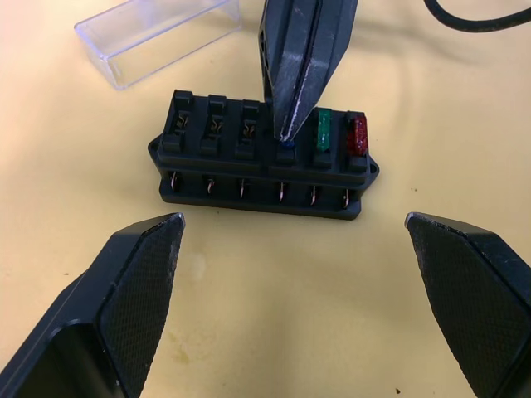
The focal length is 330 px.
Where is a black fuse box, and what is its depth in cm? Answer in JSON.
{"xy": [216, 153], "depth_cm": 13.0}
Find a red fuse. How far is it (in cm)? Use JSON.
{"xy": [358, 138], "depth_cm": 13.1}
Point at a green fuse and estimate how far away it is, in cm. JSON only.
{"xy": [323, 130], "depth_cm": 13.0}
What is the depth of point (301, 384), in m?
0.116
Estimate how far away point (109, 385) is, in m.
0.061
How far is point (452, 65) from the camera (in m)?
0.193
